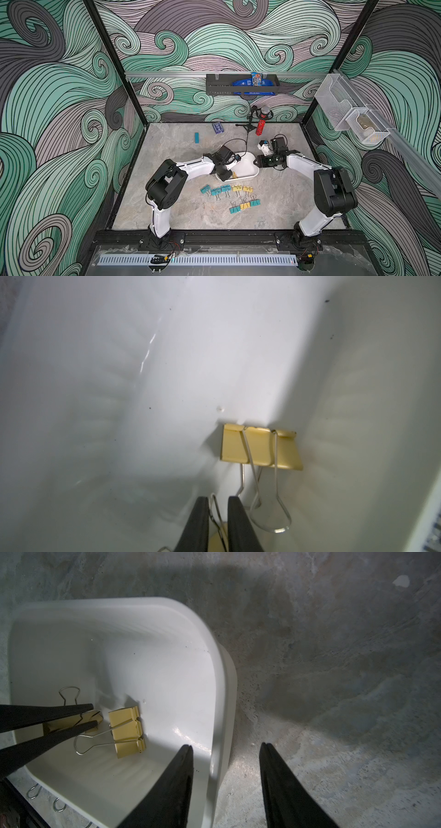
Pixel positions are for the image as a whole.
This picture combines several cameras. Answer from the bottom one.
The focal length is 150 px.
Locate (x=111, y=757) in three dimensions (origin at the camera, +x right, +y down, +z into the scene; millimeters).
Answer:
(-136, 80, 191)

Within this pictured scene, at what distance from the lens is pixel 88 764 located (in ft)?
0.596

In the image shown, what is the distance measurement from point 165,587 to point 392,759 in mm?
250

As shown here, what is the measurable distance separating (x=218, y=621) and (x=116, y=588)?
153 mm

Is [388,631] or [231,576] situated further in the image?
[231,576]

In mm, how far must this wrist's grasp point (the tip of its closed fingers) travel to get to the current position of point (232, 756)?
58

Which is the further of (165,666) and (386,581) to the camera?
(165,666)

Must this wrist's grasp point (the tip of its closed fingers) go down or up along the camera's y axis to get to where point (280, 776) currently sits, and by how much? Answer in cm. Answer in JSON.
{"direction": "up", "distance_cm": 1.9}

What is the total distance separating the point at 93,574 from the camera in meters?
0.218

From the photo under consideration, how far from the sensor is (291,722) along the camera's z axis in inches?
5.19

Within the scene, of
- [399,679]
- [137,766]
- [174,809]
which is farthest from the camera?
[137,766]

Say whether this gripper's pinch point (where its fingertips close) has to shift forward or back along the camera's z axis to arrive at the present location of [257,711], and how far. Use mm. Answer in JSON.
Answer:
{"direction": "forward", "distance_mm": 46}

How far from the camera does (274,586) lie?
136 millimetres

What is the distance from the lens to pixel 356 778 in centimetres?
11.8

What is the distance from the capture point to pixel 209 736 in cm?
15.9

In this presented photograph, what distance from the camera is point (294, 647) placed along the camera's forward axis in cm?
13.2

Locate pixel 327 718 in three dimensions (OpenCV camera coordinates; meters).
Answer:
(0.084, 0.022, 0.123)

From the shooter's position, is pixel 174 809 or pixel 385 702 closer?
pixel 174 809

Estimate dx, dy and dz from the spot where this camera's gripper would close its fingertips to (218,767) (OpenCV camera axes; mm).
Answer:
(-2, -9, -6)

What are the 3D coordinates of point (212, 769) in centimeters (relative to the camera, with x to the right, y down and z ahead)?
(-0.5, 4.3, 8.9)

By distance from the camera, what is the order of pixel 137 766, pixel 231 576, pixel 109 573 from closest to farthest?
pixel 231 576 → pixel 137 766 → pixel 109 573

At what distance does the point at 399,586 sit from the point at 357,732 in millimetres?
101

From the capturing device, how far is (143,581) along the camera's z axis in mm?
185

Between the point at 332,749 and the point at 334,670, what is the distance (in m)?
0.058

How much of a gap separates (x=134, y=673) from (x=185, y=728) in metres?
0.089

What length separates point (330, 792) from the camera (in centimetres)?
12.4

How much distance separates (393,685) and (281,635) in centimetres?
8.5
